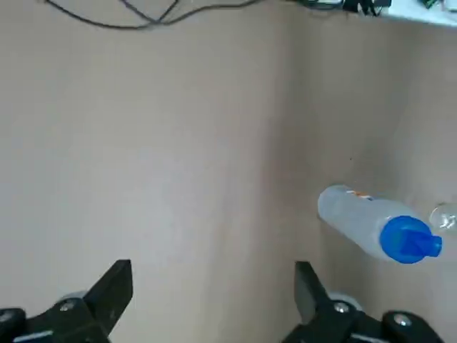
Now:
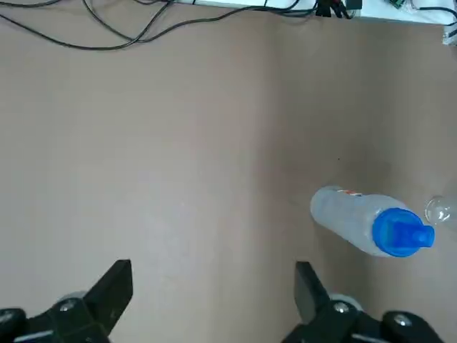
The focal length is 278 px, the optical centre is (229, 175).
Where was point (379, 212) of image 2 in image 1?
[389, 218]
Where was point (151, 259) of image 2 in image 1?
[157, 244]
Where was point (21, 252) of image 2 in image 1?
[30, 227]
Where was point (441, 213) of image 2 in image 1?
[446, 220]
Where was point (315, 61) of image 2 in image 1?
[336, 57]
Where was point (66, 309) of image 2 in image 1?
on the gripper
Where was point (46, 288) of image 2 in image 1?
[53, 263]
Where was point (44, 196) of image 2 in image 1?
[55, 174]
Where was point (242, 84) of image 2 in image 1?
[260, 76]
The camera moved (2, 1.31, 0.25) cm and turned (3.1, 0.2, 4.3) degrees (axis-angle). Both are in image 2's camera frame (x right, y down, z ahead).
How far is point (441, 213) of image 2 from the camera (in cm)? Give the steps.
In image 1: (446, 220)
Lens distortion: small
With the camera's turn undone = (446, 220) rotated by (-3.1, -0.2, -4.3) degrees = (450, 219)
Parallax in x = 450 - 441 = 9 px, too small to triangulate
Estimated depth ≈ 59.7 cm
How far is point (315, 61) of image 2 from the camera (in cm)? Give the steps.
In image 1: (336, 57)
Lens distortion: small
With the camera's turn undone = (336, 57) rotated by (-3.1, -0.2, -4.3) degrees = (324, 67)
Parallax in x = 324 - 315 = 9 px, too small to triangulate
Estimated depth ≈ 58.4 cm
